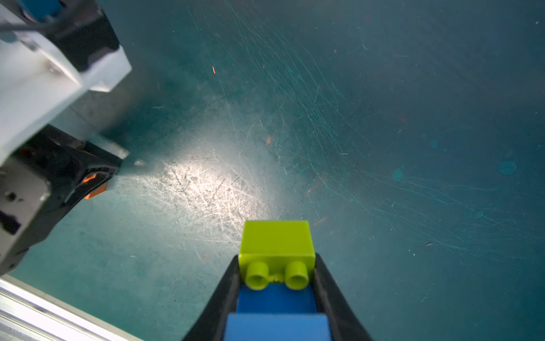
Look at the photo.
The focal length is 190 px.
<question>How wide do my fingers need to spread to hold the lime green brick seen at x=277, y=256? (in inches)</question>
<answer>approx. 1.3 inches</answer>
